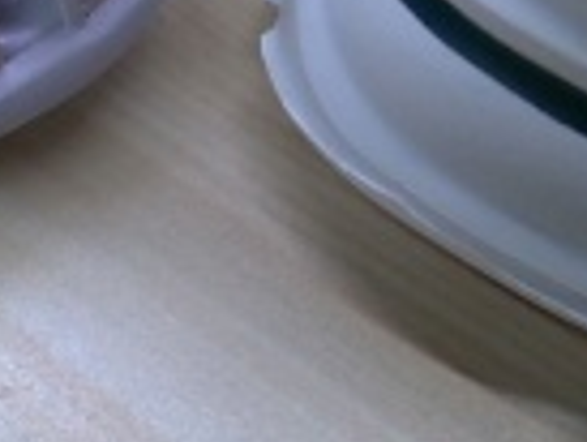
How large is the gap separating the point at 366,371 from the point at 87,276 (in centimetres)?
3.4

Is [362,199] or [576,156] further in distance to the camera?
[362,199]

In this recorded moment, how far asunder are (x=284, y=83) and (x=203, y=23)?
0.028 meters

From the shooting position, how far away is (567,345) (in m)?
0.113

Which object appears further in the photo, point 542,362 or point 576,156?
point 542,362

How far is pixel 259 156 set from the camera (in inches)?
4.75

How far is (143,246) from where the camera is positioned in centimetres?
11.1

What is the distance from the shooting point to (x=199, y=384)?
0.338ft

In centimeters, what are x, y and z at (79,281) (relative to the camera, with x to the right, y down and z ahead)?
(-2.5, 0.7, 10.8)

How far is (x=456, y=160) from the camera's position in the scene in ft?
0.314

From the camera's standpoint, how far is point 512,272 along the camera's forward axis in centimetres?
9.9

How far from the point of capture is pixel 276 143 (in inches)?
4.81

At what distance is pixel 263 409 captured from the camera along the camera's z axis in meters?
0.103

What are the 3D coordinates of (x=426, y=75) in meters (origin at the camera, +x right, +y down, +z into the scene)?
(0.012, -0.014, 0.094)

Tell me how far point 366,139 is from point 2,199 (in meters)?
0.045

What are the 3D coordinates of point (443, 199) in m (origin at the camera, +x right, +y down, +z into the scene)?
(0.014, -0.002, 0.098)

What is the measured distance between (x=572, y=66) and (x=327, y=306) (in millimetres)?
38

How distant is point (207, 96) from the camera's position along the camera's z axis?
0.409ft

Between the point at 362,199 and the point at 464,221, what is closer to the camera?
the point at 464,221
